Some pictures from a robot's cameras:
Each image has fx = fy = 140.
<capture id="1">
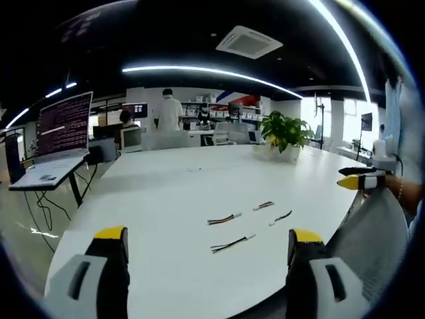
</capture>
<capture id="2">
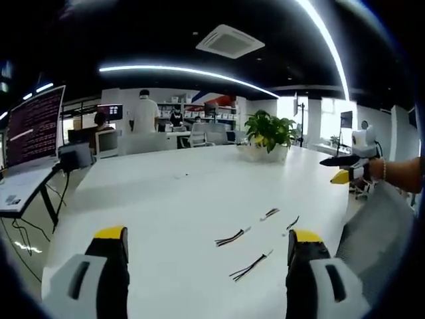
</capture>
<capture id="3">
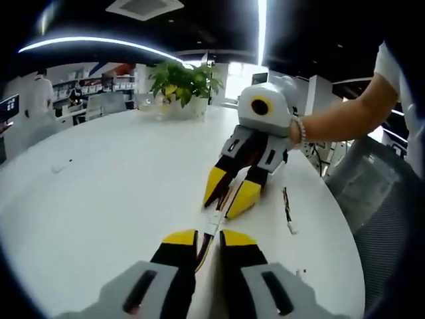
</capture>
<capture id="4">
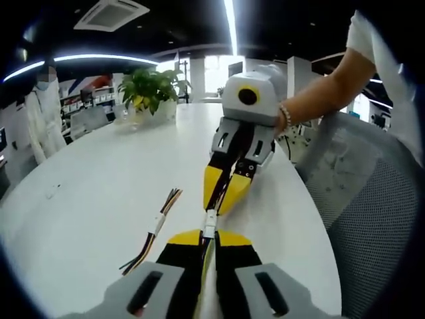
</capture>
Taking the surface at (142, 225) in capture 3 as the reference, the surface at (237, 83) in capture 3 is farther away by 15 feet.
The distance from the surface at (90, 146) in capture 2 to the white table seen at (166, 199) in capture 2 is 6 feet.
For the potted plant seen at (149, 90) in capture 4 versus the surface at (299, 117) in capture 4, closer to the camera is the surface at (299, 117) in capture 4.
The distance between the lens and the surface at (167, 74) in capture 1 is 14 feet.
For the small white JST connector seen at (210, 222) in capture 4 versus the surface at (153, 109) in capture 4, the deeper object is the surface at (153, 109) in capture 4.
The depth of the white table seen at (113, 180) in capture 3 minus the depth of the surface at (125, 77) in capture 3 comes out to -13 feet.
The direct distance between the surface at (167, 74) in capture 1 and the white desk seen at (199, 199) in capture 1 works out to 18 feet.
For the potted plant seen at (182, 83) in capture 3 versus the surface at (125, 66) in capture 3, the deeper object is the surface at (125, 66) in capture 3.
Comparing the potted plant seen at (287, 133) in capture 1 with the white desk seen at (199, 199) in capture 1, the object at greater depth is the potted plant.
